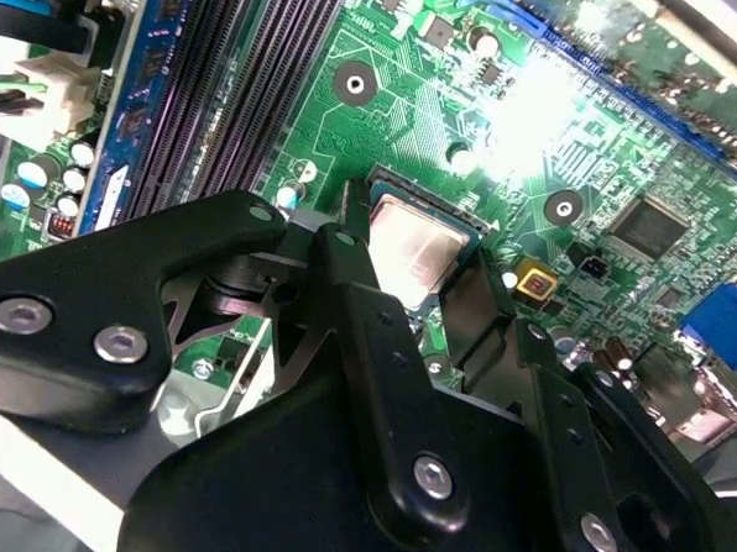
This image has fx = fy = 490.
1. camera to the point at (591, 209) distance pls
(Unit: centimeters) Return JSON.
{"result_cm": 15.3}
2. Depth ordering question: the point at (595, 488) in front of the point at (4, 166) relative to the camera? Return JSON.
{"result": true}
3. Camera distance of the point at (663, 411)? (Unit: centimeters) Return JSON.
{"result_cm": 16.6}
4. Which of the point at (308, 317) or the point at (706, 266) is the shorter distance from the camera? Return JSON.
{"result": "point at (308, 317)"}
5. Depth estimate for the point at (578, 216), please. (Unit: centimeters) Return JSON.
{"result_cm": 15.4}
6. Next, the distance between the point at (595, 488) and the point at (591, 209). (Unit: centimeters) Return JSON.
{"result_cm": 10.1}
7. Using depth, how far is the point at (4, 166) from the point at (706, 266)? (Unit: centimeters) Return JSON.
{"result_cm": 23.2}
8. How much distance lies between the point at (308, 317) and the point at (578, 216), point to point? (Unit: centimeters) Return JSON.
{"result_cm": 9.7}
